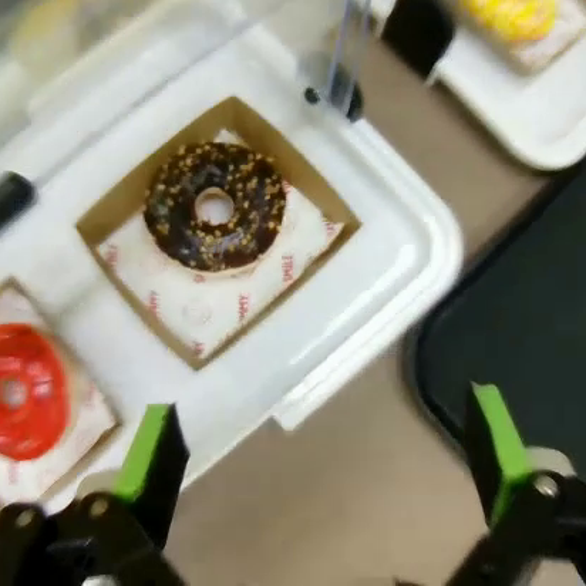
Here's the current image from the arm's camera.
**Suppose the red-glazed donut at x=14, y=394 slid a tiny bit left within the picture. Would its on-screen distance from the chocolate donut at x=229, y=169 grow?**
Yes

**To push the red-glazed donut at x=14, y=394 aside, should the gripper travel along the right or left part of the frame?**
Left

